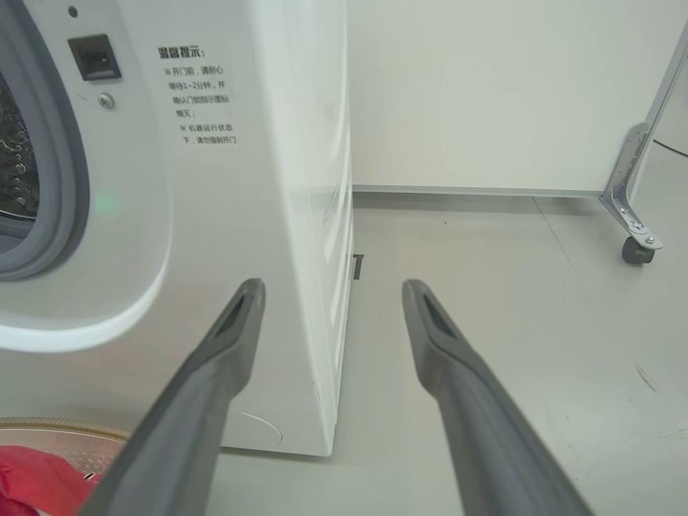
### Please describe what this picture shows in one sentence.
Two grey gripper fingers extend over a pale floor beside a white front-loading washing machine, with a basket holding something red at the lower left and a white panel on a wheeled metal stand in the background.

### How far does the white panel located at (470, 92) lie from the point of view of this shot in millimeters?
~701 mm

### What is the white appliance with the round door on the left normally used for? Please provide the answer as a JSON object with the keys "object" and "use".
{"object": "washing machine", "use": "washing clothes and other laundry"}

